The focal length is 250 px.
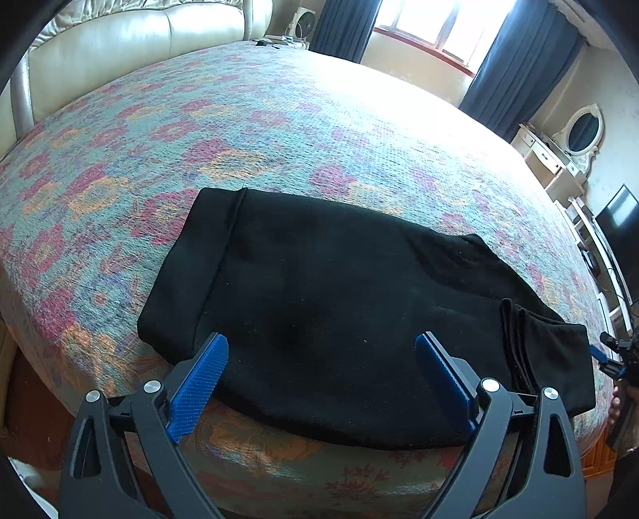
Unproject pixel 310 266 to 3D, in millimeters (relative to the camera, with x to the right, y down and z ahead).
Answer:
(-8, -1, 189)

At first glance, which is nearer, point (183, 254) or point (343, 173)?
point (183, 254)

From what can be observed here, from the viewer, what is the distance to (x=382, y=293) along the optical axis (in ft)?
0.647

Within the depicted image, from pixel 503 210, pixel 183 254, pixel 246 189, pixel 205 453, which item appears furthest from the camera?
pixel 503 210

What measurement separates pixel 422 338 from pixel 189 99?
567 mm

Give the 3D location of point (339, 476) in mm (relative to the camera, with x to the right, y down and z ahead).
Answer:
(13, 145, 124)

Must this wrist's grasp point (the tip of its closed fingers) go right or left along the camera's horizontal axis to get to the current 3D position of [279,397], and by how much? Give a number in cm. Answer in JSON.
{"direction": "left", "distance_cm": 2.6}

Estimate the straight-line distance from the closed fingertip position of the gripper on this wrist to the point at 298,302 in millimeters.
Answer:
46

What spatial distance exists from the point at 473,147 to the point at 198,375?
0.926 meters

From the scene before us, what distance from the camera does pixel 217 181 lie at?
0.816 feet

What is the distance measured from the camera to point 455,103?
7.313ft

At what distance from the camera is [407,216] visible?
0.296 meters

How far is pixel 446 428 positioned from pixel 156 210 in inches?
13.01

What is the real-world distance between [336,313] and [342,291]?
19 mm

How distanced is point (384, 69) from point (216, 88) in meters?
2.821

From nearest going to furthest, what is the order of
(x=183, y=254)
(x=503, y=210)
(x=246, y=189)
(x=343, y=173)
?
1. (x=183, y=254)
2. (x=246, y=189)
3. (x=343, y=173)
4. (x=503, y=210)

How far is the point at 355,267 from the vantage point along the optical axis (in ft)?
0.659

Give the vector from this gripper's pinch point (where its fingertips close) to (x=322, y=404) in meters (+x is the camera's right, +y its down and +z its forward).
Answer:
(0.001, 0.055, 0.013)

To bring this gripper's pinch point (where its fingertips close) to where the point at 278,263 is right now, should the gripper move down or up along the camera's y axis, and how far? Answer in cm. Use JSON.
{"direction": "up", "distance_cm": 3.8}

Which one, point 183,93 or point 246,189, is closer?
point 246,189

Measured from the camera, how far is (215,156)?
27.7cm

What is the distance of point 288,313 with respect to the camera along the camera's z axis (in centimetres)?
16.6

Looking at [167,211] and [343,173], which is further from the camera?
[343,173]

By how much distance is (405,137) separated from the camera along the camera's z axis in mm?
476

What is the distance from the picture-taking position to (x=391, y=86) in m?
0.858

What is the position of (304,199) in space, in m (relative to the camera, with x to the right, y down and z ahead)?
(-0.016, -0.062, 0.220)

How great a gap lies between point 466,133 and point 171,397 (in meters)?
1.099
